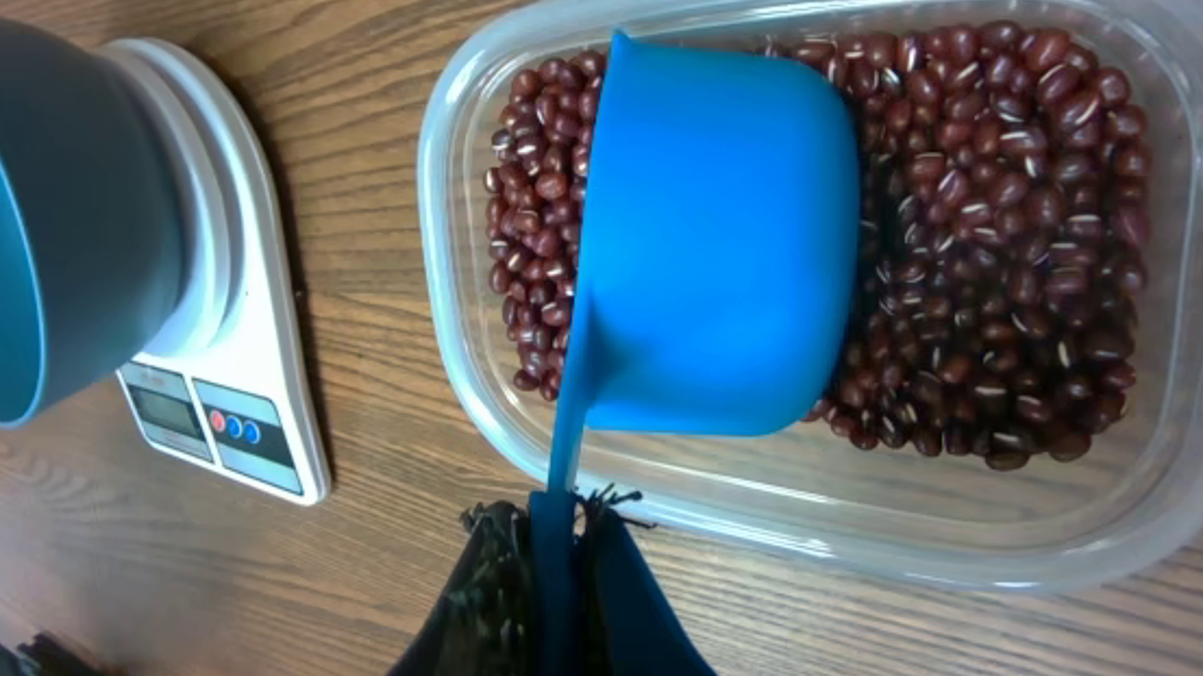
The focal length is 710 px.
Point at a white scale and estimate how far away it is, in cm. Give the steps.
Pixel: (214, 383)
Edges: (150, 41), (233, 478)
Size in pixels = sqrt((233 - 150)^2 + (478 - 41)^2) = 445 px
True size ≈ 21.9 cm
Depth = focal length * true size / size in pixels = 710 * 21.9 / 445 = 34.9 cm
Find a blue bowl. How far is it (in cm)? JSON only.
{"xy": [29, 196], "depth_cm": 22.4}
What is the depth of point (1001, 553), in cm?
12.6
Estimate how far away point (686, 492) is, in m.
0.16
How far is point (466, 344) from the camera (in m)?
0.18
